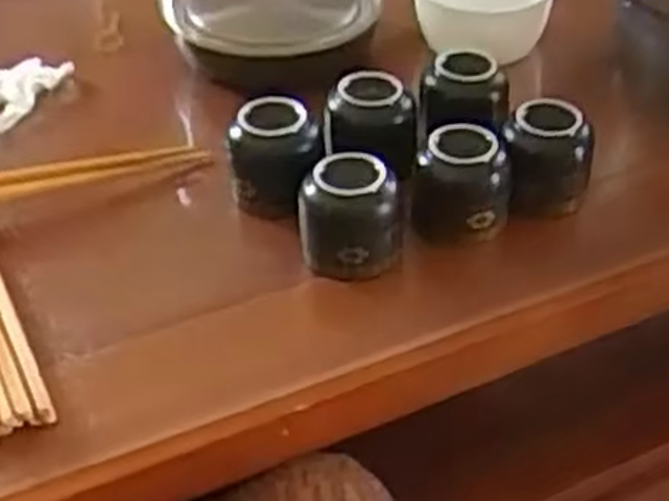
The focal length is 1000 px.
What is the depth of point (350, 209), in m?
0.492
